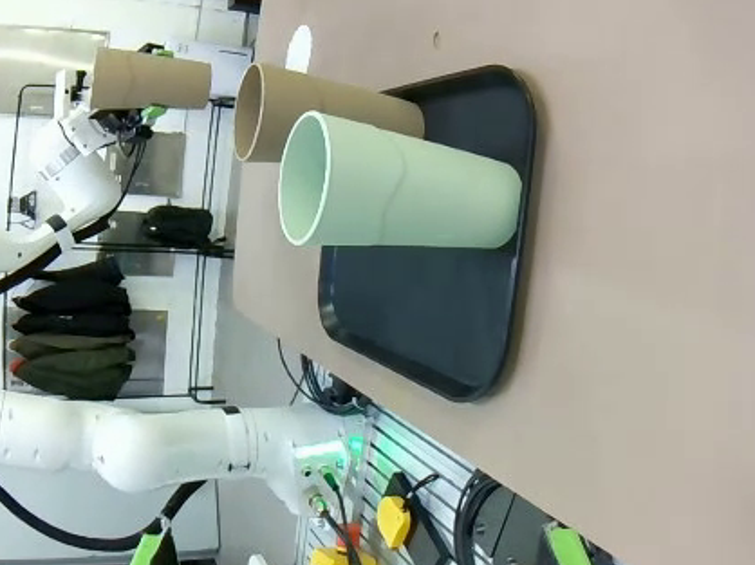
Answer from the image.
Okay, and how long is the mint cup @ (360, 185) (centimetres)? 17.1 cm
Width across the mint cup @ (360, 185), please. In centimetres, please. 7.2 cm
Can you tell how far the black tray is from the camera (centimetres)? 56.7 cm
